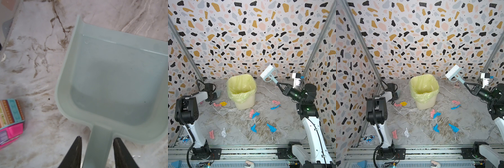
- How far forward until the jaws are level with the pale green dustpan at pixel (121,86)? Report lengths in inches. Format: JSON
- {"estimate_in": 1.7}
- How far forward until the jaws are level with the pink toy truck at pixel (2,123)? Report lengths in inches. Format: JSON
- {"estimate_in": 0.6}
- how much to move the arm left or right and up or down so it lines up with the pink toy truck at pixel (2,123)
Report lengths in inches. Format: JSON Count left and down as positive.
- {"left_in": 4.0, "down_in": -0.4}
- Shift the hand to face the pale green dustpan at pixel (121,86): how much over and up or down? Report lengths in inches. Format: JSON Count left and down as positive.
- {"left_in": -1.2, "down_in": -1.4}
